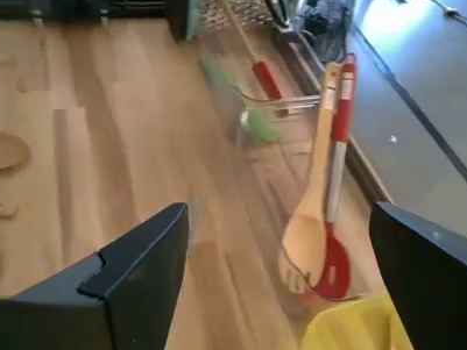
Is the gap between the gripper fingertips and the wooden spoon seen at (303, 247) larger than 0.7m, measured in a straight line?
nope
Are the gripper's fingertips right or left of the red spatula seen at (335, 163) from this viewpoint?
left
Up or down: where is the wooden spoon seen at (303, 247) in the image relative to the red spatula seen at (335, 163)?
down
